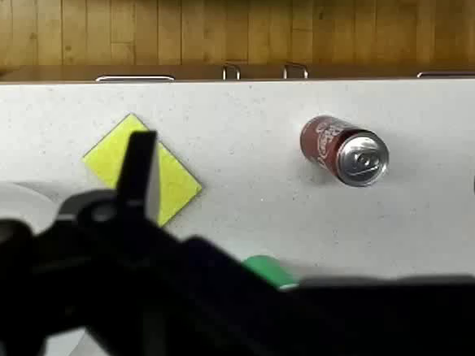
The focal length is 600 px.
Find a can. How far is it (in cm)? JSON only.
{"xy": [348, 150], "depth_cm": 56.2}
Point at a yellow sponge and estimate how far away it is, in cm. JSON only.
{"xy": [178, 185], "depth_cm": 63.4}
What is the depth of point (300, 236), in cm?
68.3
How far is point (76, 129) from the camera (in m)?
0.624
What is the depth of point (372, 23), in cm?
157.2
